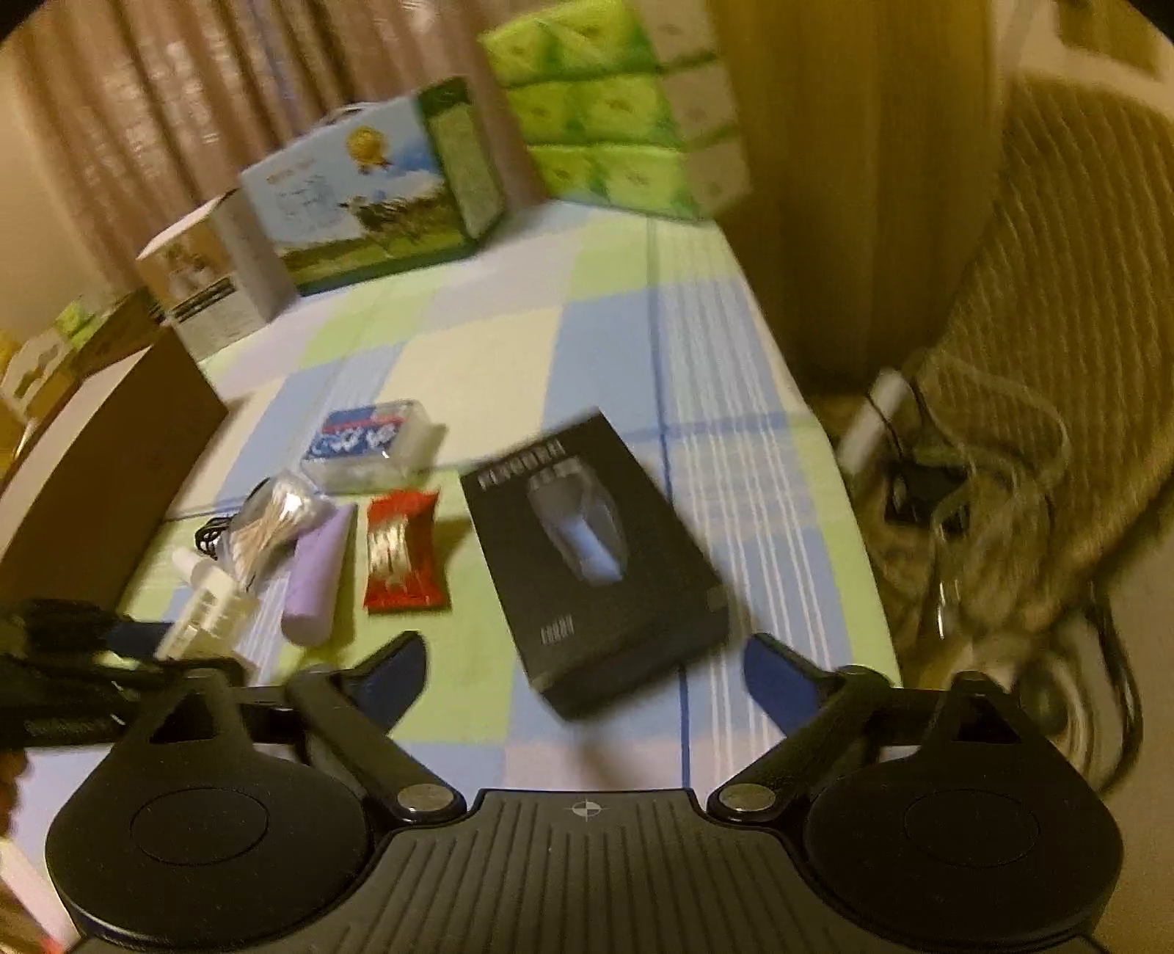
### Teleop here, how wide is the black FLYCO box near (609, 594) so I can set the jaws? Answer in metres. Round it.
It's about 0.08 metres across.

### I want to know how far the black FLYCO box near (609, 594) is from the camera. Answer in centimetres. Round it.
Depth: 20 centimetres.

